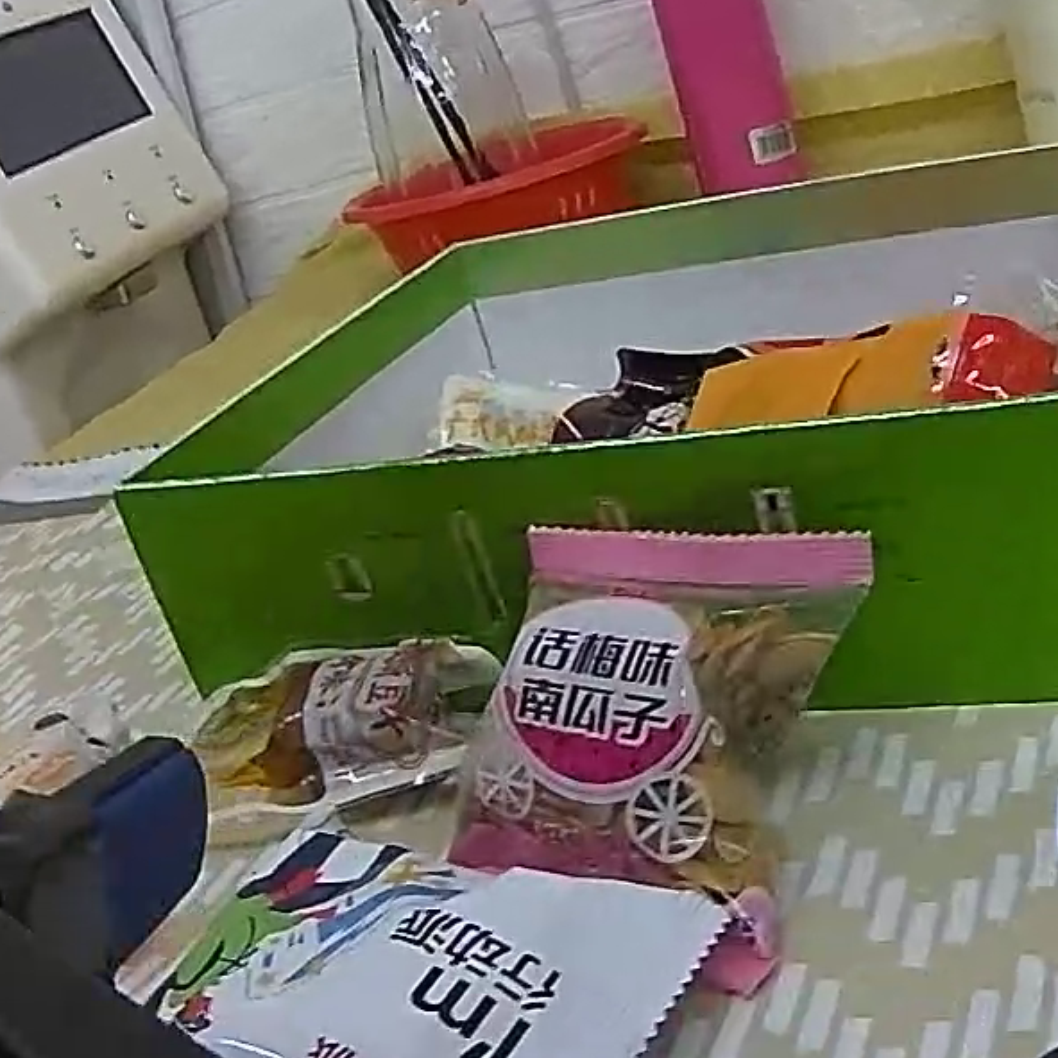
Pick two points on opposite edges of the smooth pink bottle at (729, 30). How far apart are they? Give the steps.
Physical size ≈ 6.2 cm
Endpoints: (663, 47), (769, 20)
Size in the image = √((769 - 663)² + (47 - 20)²) = 109 px
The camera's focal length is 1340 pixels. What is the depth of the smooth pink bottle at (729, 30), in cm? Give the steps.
Distance = focal length × physical size / size in the image = 1340 × 6.2 / 109 = 76.2 cm
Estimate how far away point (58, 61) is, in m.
0.840
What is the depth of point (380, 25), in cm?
72.9
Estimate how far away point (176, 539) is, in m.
0.338
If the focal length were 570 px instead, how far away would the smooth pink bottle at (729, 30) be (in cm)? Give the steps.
Distance = focal length × physical size / size in the image = 570 × 6.2 / 109 = 32.4 cm
